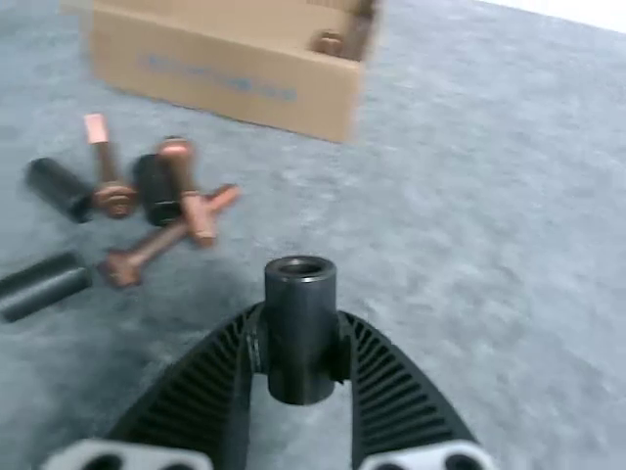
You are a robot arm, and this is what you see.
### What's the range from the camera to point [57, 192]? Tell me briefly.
Looks like 201 millimetres.

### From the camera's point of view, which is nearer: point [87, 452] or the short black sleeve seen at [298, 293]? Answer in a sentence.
Pretty sure it's point [87, 452].

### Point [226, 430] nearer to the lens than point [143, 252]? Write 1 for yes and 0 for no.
1

